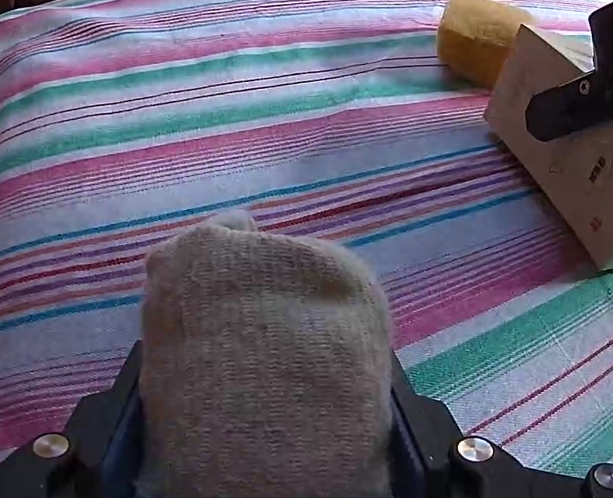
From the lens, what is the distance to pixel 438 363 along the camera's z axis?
0.439ft

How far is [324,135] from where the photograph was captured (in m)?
0.198

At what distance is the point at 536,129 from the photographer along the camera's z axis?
168 mm

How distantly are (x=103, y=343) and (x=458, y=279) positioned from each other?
114 millimetres

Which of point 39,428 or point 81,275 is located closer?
point 39,428

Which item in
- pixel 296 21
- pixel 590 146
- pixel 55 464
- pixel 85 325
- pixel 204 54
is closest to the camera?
pixel 55 464

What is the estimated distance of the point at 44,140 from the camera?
0.180 meters

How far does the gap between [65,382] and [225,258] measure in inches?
2.61

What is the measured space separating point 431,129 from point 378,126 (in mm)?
26

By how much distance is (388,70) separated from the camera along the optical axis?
0.240 m

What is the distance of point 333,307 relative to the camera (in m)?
0.090

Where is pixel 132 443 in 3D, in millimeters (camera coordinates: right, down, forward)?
(-31, 36, 79)

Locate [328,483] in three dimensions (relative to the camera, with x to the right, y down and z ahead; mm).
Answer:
(4, 39, 74)

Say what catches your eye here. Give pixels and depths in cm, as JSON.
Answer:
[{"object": "rolled grey sock", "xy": [264, 371], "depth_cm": 8.1}, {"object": "striped sheet", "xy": [108, 122], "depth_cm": 19.2}]

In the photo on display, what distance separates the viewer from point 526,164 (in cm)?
19.2

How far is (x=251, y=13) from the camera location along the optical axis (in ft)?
0.904

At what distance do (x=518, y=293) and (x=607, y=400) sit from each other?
1.95 inches

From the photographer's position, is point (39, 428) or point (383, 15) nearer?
point (39, 428)
